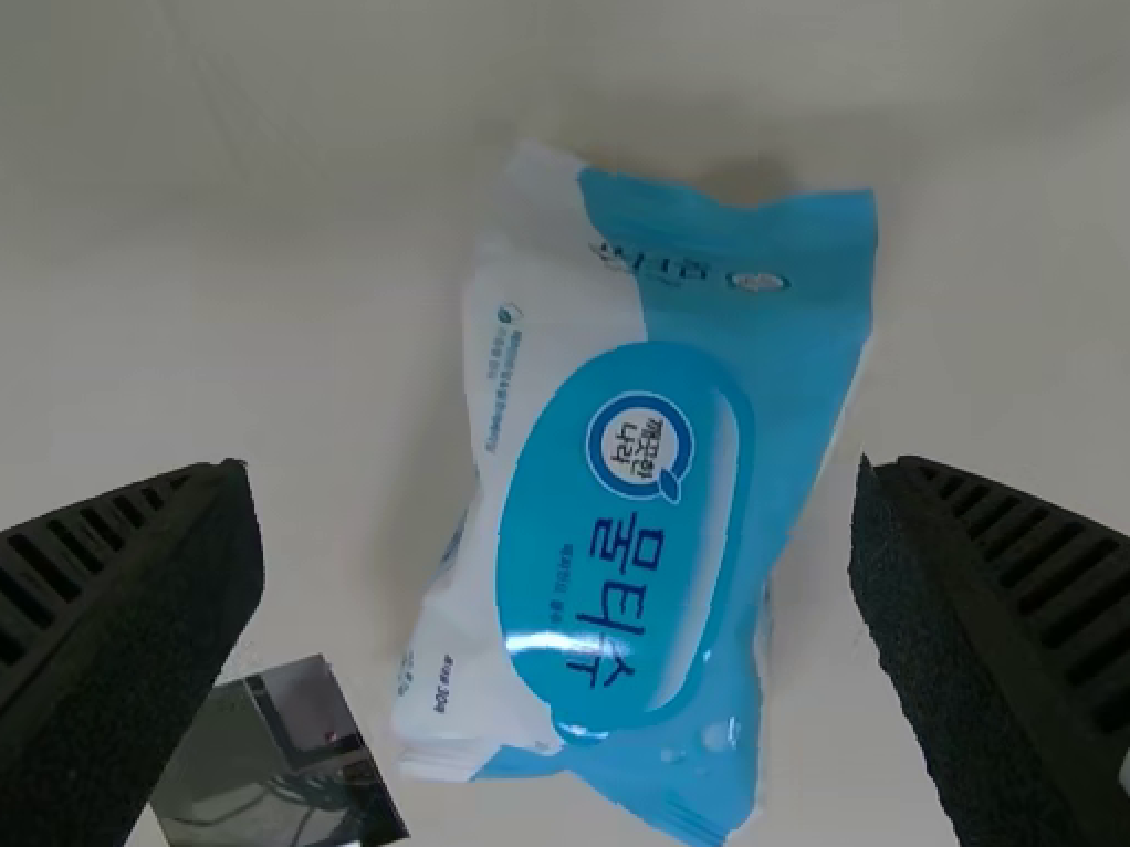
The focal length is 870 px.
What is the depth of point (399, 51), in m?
0.207
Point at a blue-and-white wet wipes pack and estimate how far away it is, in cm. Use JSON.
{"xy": [664, 339], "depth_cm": 16.3}
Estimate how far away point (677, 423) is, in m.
0.162
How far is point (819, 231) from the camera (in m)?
0.181
